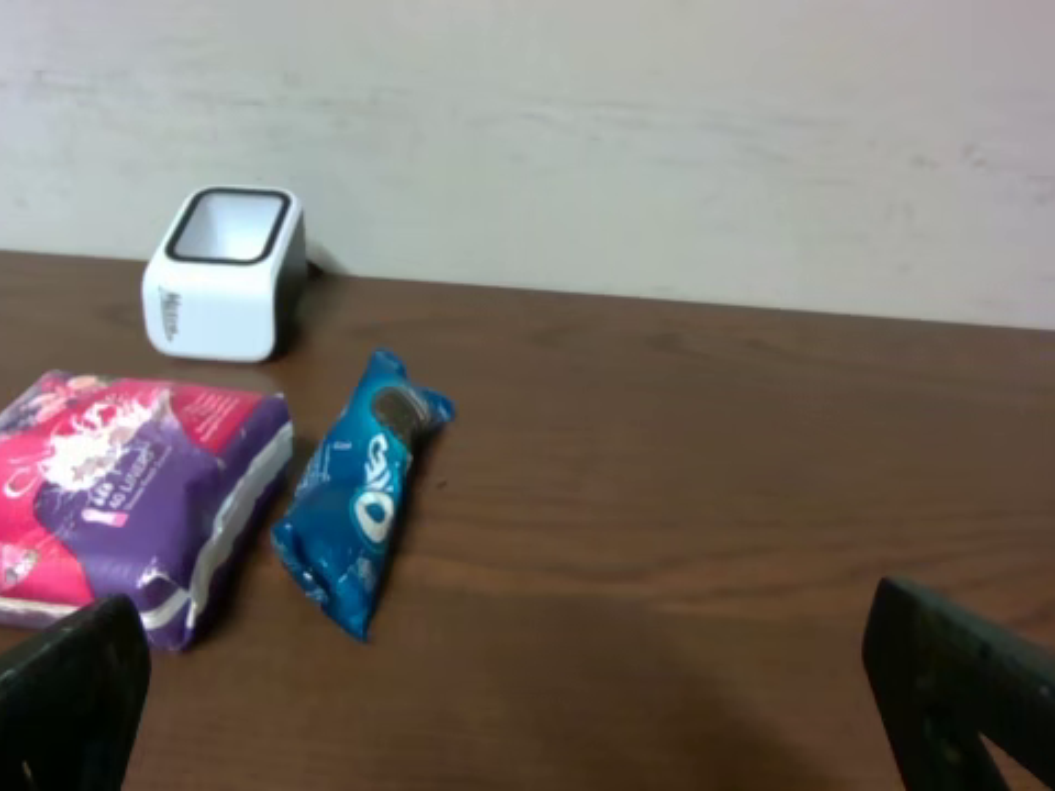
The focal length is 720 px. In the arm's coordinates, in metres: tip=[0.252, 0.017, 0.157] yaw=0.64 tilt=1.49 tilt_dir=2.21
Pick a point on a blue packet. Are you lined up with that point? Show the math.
Blue packet: pixel (335, 530)
Where the gripper would land if lowered vertically: below the picture
Error right in the picture ≈ -0.064 m
Error up in the picture ≈ 0.167 m
Picture right, in the arm's axes = (cos(yaw), sin(yaw)) = (cos(0.64), sin(0.64)) = (0.802, 0.597)
Picture up, in the arm's axes = (-sin(yaw), cos(yaw)) = (-0.597, 0.802)
Move = error right × picture right + error up × picture up = -0.064 × (0.802, 0.597) + 0.167 × (-0.597, 0.802) = (-0.151, 0.096) m
Target = tip + move = (0.252, 0.017) + (-0.151, 0.096) = (0.101, 0.113) m
Length of the move = √((-0.151)² + 0.096²) = 0.179 m
Lined up (within 0.02 m)? 0.179 ≥ 0.02, so no
